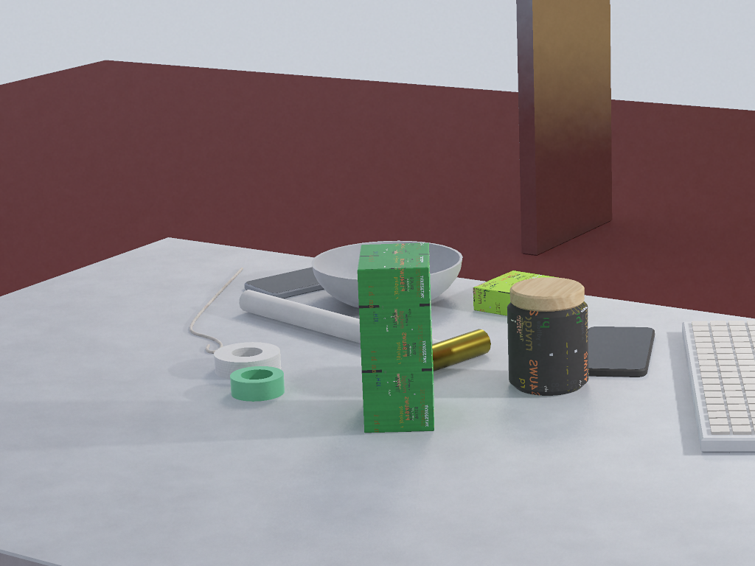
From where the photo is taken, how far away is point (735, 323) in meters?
2.103

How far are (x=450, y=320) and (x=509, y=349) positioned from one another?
24.9 cm

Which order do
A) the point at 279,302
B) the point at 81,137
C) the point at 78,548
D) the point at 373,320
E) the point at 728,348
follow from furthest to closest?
the point at 81,137, the point at 279,302, the point at 728,348, the point at 373,320, the point at 78,548

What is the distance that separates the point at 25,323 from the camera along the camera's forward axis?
7.430ft

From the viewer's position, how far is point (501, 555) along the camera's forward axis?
1.590 meters

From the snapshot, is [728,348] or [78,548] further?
[728,348]

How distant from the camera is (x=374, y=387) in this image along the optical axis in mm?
1861

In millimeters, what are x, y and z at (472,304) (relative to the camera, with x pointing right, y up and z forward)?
(107, -24, 2270)

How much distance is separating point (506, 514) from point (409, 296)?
25.6cm

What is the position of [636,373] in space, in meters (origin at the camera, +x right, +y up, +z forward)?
(0.256, -0.089, 1.996)

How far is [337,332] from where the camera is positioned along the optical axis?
2.150 meters

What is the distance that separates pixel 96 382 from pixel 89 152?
4613 mm

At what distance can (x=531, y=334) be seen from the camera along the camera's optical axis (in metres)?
1.938

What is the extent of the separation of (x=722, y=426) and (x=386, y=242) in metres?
0.652

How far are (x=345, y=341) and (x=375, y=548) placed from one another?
561 mm

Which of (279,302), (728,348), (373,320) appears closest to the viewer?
(373,320)

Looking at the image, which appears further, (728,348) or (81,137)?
(81,137)

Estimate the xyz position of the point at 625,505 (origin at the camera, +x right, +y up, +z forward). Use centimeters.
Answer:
(20.6, -18.4, 168.0)

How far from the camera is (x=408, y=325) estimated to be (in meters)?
1.844

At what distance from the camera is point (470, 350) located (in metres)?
2.060

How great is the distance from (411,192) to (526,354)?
391.0cm

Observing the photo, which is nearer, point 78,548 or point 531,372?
point 78,548

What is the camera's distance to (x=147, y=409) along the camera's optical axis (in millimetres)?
1964
